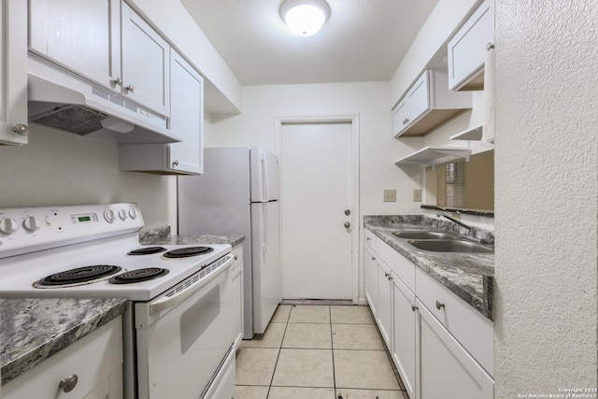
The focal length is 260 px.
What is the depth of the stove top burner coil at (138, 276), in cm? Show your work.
Edges: (109, 282), (169, 270)
Real size ≈ 21.5 cm
Size in the image = √((169 − 109)² + (282 − 270)²) = 61 px
Depth = focal length × real size ÷ size in the image = 260 × 21.5 ÷ 61 = 91.6 cm
